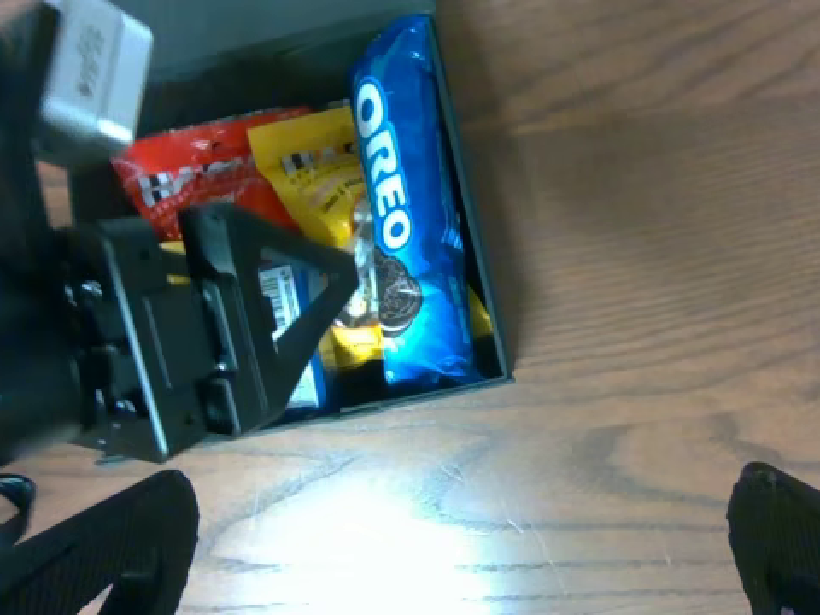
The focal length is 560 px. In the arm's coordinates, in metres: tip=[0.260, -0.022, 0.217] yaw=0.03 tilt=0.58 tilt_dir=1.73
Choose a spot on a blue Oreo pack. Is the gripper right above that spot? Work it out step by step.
Blue Oreo pack: at (397, 110)
Spot straight below the gripper: (491, 422)
Gap right in the picture ≈ -0.042 m
Gap up in the picture ≈ 0.145 m
Picture right, in the arm's axes = (cos(yaw), sin(yaw)) = (cos(0.03), sin(0.03)) = (1.000, 0.030)
Picture up, in the arm's axes = (-sin(yaw), cos(yaw)) = (-0.030, 1.000)
Move = gap right × picture right + gap up × picture up = -0.042 × (1.000, 0.030) + 0.145 × (-0.030, 1.000) = (-0.046, 0.144) m
Target = tip + move = (0.260, -0.022) + (-0.046, 0.144) = (0.214, 0.122) m
Length of the move = √((-0.046)² + 0.144²) = 0.151 m
Lined up (within 0.02 m)? 0.151 ≥ 0.02, so no
